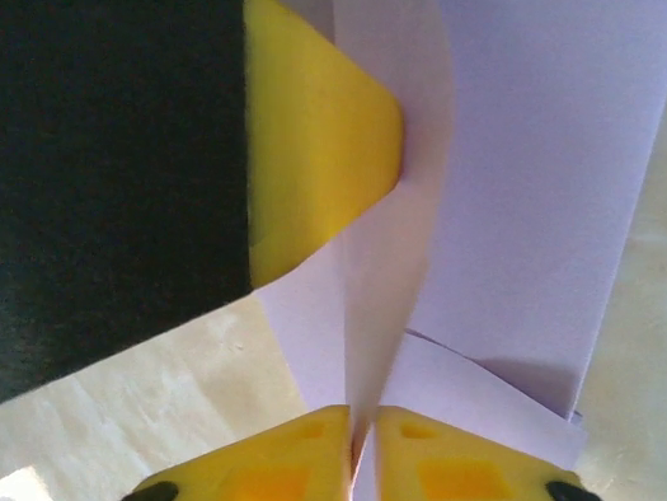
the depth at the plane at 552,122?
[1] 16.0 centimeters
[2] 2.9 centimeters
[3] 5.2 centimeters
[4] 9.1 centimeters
[4]
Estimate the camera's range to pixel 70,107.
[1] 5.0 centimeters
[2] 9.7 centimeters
[1]
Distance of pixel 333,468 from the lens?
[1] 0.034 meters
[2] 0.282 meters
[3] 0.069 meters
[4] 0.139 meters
[3]
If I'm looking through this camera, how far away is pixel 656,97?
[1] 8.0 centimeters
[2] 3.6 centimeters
[1]
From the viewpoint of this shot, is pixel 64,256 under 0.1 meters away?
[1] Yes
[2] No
[1]
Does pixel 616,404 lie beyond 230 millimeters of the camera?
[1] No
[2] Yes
[1]
